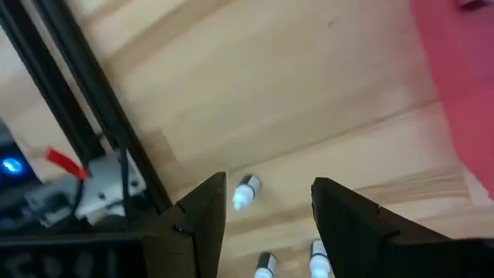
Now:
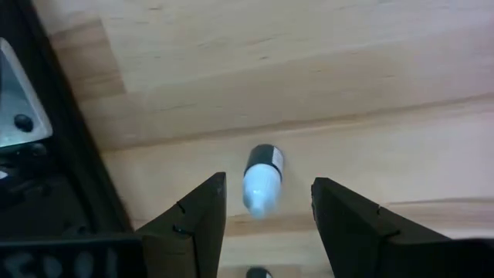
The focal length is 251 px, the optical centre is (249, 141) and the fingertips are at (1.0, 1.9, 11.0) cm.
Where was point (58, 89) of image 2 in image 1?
[146, 164]
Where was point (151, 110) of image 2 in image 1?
[190, 167]
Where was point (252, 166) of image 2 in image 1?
[238, 187]
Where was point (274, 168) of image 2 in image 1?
[250, 187]
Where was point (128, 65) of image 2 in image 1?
[176, 147]
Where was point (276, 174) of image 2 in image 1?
[252, 192]
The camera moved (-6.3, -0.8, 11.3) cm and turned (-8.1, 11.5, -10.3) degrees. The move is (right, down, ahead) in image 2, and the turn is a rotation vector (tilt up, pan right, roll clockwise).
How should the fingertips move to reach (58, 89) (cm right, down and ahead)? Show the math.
In image 1: (146, 164)
Lens distortion: small, but the parallax is too slight for a reliable depth
Estimated depth ≈ 13.4 cm
Right of the camera = (x − centre x) × depth ÷ focal length = (58 − 249) × 13.4 ÷ 251 = -10.2 cm
Down from the camera = (y − centre y) × depth ÷ focal length = (89 − 141) × 13.4 ÷ 251 = -2.8 cm
Offset = (right, down, depth) − fingertips = (-10.2, -2.8, 13.4) − (1.0, 1.9, 11.0) = (-11.2, -4.7, 2.4) cm
Between the fingers? no
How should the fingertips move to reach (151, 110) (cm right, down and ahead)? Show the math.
In image 1: (190, 167)
Lens distortion: small
Corrected for the turn = (190, 167) rotated by (8.1, -11.5, 10.3) degrees = (133, 116)
Disparity in x = 133 − 151 = -18 px
Pixels from centre = 133 − 249 = -116 px
Depth = (focal length × move right − pixels from centre × move ahead) ÷ disparity = (251 × (-6.3) − (-116) × 11.3) ÷ (-18) = (-1581.3 − (-1310.8)) ÷ (-18) = -270.5 ÷ (-18) = 15.0 cm
Right of the camera = (x − centre x) × depth ÷ focal length = (151 − 249) × 15.0 ÷ 251 = -5.9 cm
Down from the camera = (y − centre y) × depth ÷ focal length = (110 − 141) × 15.0 ÷ 251 = -1.9 cm
Offset = (right, down, depth) − fingertips = (-5.9, -1.9, 15.0) − (1.0, 1.9, 11.0) = (-6.9, -3.8, 4.0) cm
Between the fingers? no
